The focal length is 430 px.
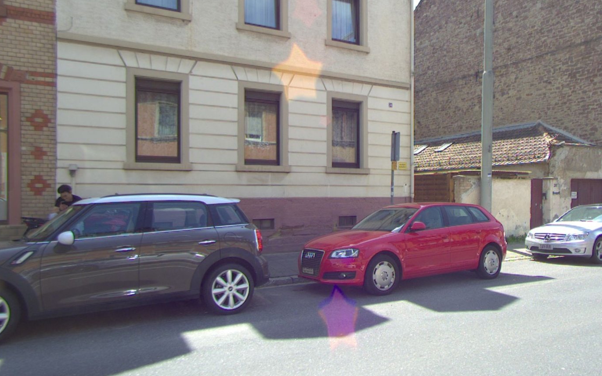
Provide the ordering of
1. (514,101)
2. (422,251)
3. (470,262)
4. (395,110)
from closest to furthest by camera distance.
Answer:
(422,251) → (470,262) → (395,110) → (514,101)

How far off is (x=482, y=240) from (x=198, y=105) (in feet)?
21.9

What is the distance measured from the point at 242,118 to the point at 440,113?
17258 mm

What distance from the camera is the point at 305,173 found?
11118 mm

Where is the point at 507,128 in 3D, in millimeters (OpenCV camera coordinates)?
(10307, -2859, 20762)

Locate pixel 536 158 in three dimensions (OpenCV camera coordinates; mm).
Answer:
(8997, -1091, 15840)

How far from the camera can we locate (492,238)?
7.94 meters

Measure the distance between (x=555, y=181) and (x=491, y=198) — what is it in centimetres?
338

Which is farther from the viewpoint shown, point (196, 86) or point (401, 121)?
point (401, 121)

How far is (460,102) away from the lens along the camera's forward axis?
78.0 feet

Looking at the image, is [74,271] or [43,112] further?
[43,112]

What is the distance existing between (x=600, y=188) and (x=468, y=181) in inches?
293

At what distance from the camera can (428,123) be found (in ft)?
85.8

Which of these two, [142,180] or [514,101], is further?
[514,101]

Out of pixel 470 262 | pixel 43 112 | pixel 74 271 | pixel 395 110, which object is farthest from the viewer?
pixel 395 110

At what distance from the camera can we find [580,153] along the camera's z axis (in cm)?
1575

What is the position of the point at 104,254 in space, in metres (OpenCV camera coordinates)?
(-2.26, 0.74, 5.20)

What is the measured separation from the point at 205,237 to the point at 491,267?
528 cm

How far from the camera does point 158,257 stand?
17.8 feet

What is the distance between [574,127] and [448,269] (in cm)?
1445

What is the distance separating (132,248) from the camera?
536 cm

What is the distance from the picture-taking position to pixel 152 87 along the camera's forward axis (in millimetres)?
9762

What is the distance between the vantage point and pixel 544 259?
10.6 m
